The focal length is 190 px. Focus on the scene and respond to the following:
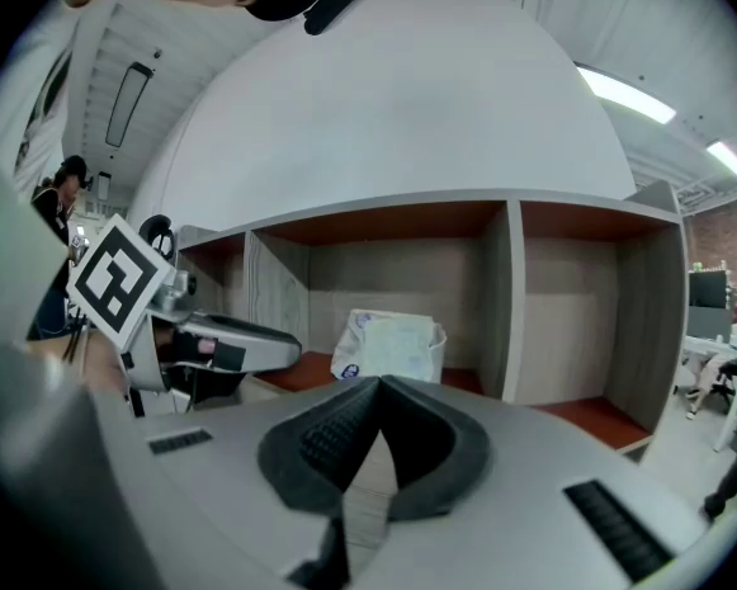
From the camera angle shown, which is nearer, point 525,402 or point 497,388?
point 497,388

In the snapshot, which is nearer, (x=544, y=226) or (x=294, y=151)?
(x=544, y=226)

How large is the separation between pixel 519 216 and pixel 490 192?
0.103ft

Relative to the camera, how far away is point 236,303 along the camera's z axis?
0.425 meters

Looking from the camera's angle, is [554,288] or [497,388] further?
[554,288]

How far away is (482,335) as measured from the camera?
22.7cm

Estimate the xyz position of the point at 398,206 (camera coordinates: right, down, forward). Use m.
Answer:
(0.027, -0.079, 0.159)

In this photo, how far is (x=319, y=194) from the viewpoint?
0.332 metres

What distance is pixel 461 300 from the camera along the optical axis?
0.261 m

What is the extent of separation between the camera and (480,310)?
246mm

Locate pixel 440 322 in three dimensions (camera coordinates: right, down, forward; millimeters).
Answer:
(107, 42, 273)

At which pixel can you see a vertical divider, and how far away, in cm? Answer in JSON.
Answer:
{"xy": [514, 293], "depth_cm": 12.8}

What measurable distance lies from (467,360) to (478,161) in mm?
311

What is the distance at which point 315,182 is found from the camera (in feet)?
1.099

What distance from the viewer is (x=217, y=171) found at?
1.554 feet

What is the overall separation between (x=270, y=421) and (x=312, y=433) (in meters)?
0.015

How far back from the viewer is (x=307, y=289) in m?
0.352

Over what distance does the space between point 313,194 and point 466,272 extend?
12.07 inches
